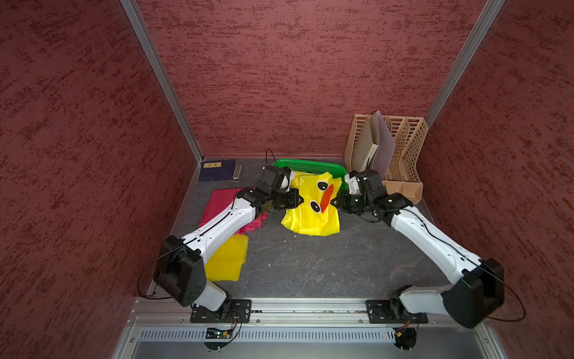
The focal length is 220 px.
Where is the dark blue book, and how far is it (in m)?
(222, 170), 1.151 m
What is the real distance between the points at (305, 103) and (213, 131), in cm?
50.8
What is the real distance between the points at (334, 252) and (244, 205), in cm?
50.7
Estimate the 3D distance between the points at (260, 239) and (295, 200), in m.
0.325
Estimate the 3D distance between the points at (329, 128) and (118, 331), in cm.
114.1
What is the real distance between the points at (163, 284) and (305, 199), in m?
0.508
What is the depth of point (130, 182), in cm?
74.2
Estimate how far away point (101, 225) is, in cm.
63.5
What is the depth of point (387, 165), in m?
0.966
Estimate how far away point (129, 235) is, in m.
0.740
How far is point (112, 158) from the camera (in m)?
0.665
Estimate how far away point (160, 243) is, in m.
0.915
